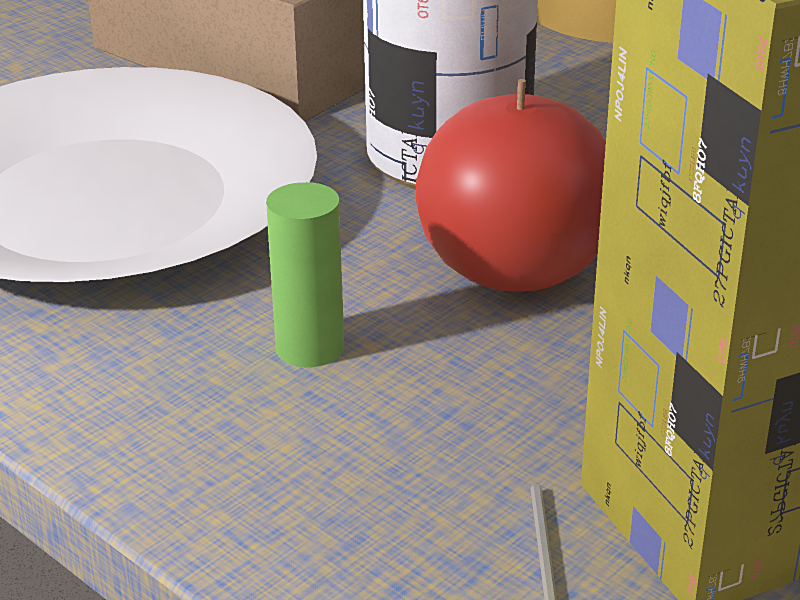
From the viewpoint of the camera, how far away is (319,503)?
1.478 ft

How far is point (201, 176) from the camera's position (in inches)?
23.81

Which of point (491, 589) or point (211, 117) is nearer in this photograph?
point (491, 589)

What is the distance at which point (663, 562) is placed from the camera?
0.418 meters

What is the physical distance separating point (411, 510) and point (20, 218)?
0.710ft

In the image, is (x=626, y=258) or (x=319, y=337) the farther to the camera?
(x=319, y=337)

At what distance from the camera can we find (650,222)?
1.250ft

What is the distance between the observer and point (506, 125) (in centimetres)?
51.0

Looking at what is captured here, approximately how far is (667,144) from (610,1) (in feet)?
1.164

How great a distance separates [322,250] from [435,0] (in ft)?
0.394

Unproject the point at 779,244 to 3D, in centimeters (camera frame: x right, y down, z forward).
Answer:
(8.6, -1.3, 35.0)

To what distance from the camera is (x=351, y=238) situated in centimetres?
57.3

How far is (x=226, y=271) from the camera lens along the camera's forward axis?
555 mm

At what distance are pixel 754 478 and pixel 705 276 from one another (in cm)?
6.0

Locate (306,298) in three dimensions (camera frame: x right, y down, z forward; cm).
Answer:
(-3.0, 0.0, 49.1)

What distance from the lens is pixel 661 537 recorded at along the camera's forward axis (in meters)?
0.416

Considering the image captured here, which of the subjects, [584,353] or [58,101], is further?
[58,101]

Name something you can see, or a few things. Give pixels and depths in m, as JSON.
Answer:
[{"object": "cylinder", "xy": [306, 273], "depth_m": 0.486}]
